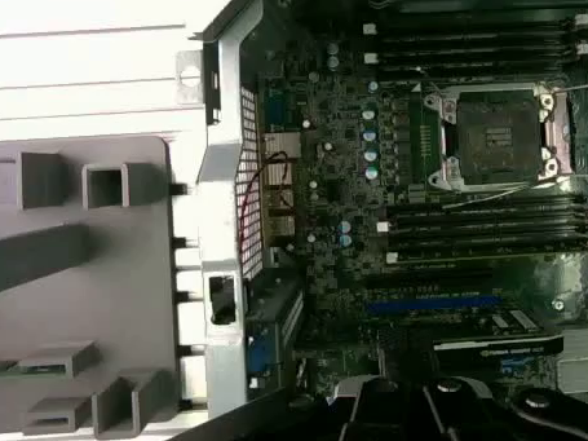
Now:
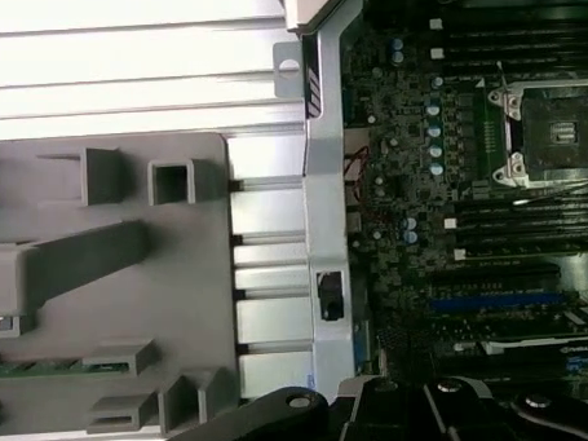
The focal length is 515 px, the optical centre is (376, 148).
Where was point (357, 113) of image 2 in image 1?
[294, 117]
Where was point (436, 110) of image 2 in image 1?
[371, 114]
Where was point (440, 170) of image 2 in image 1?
[374, 173]
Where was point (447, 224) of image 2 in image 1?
[380, 227]
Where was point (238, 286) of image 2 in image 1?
[179, 288]
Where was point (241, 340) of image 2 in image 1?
[181, 342]
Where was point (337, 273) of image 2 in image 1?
[230, 277]
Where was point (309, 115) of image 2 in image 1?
[214, 121]
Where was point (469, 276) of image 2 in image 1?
[404, 279]
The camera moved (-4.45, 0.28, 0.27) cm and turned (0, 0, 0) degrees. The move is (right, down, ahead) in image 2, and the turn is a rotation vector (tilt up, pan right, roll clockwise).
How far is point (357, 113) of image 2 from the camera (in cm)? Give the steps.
Same point in image 1: (294, 117)
Lens distortion: small
Without the rotation = (294, 117) rotated by (0, 0, 0) degrees = (294, 117)
Parallax in x = 294 − 357 = -63 px
Pixels from centre = 294 − 376 = -82 px
Depth = (focal length × move right − pixels from centre × move ahead) ÷ parallax = (515 × (-4.45) − (-82) × 0.27) ÷ (-63) = (-2291.75 − (-22.14)) ÷ (-63) = -2269.61 ÷ (-63) = 36.0 cm
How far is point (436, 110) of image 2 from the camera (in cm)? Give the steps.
Same point in image 1: (371, 114)
Lens distortion: small
Without the rotation = (371, 114) rotated by (0, 0, 0) degrees = (371, 114)
Parallax in x = 371 − 436 = -65 px
Pixels from centre = 371 − 376 = -5 px
Depth = (focal length × move right − pixels from centre × move ahead) ÷ parallax = (515 × (-4.45) − (-5) × 0.27) ÷ (-65) = (-2291.75 − (-1.35)) ÷ (-65) = -2290.4 ÷ (-65) = 35.2 cm
